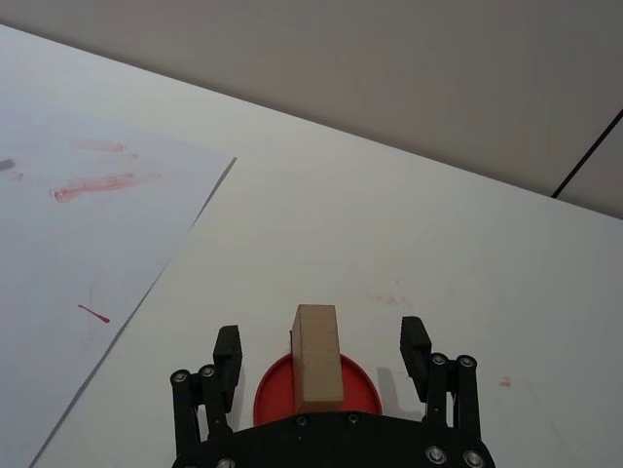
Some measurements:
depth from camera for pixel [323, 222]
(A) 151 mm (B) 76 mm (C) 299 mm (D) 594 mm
C
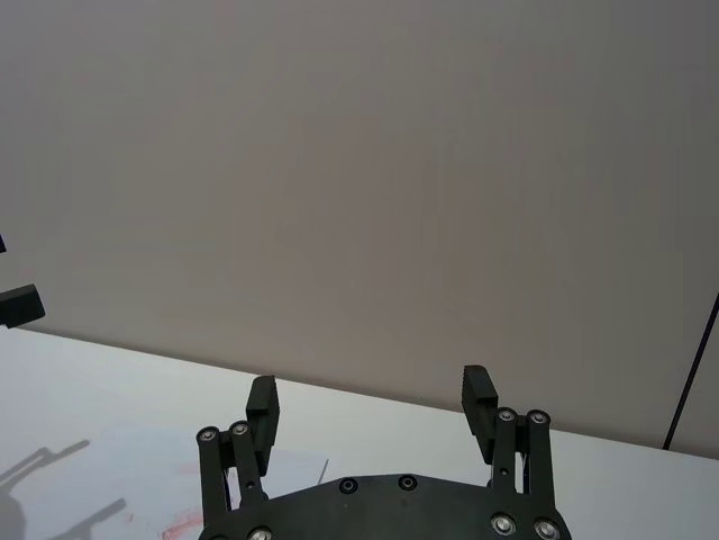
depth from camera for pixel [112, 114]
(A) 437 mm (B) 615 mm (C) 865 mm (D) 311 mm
A
